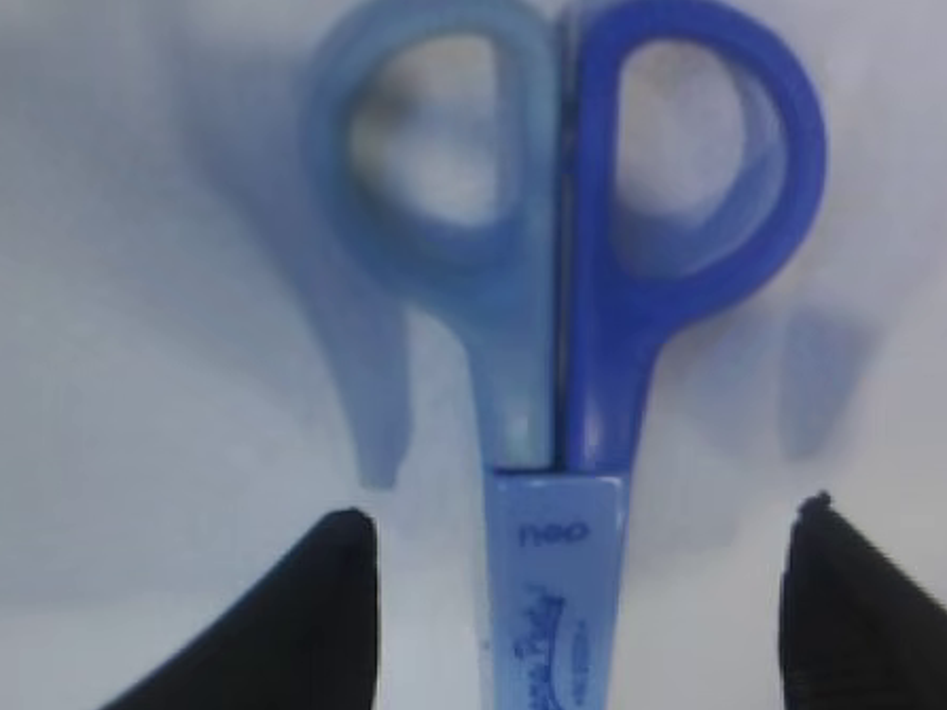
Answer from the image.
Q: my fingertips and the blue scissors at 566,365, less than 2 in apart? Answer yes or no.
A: yes
